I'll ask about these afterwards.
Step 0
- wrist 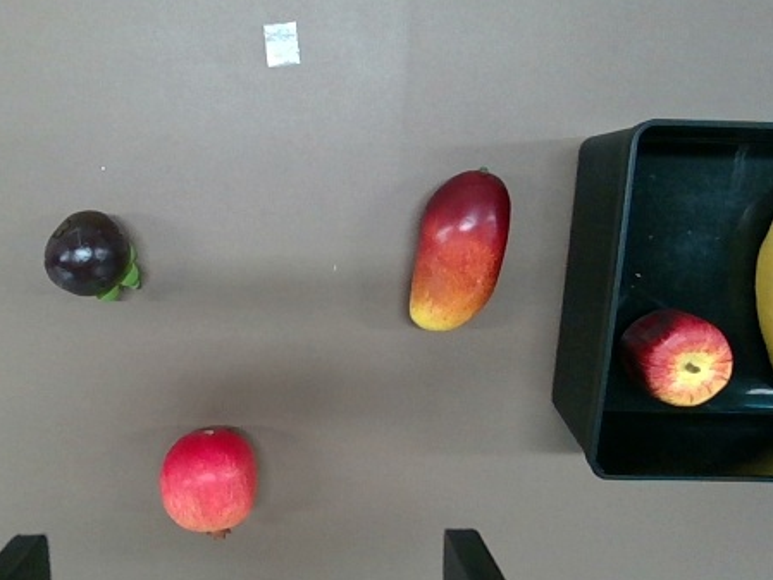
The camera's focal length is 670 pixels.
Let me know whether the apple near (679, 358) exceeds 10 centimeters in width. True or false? False.
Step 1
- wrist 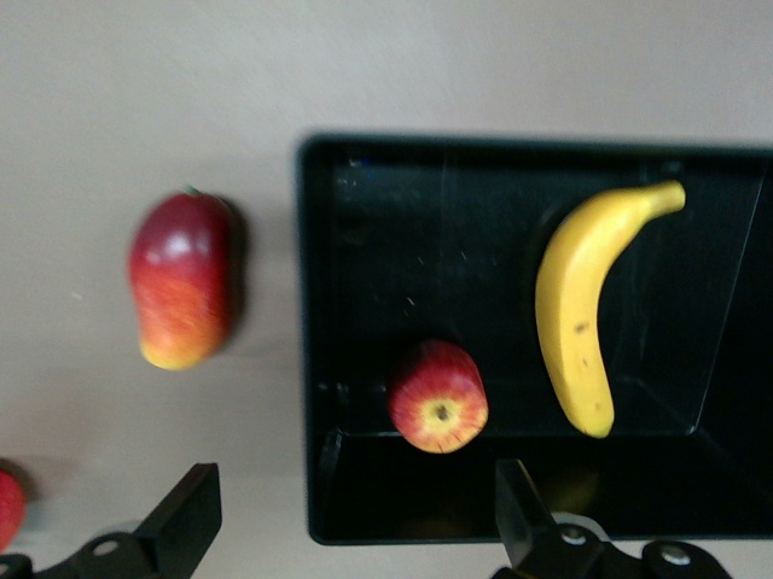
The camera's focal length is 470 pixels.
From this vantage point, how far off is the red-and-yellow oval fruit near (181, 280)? 27.3 centimeters.
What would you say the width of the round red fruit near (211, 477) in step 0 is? 7.6 centimeters.
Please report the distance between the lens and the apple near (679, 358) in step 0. 47.3 centimeters.
